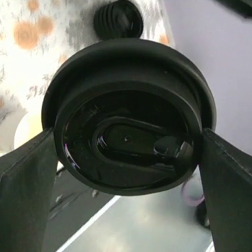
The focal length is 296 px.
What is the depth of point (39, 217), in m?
0.108
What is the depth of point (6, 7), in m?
0.461
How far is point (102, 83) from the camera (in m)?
0.122
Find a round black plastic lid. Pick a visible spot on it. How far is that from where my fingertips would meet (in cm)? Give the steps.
Where the fingertips would meet: at (130, 130), depth ≈ 14.9 cm
Round black plastic lid: at (127, 124), depth ≈ 13.7 cm
Ahead = object depth - fingertip depth = 13.7 - 14.9 = -1.2 cm
Right of the fingertips ≈ -0.1 cm
Down from the fingertips ≈ -0.4 cm
Straight-line distance = √(ahead² + right² + down²) = √((-1.2)² + (-0.1)² + (-0.4)²) = 1.3 cm
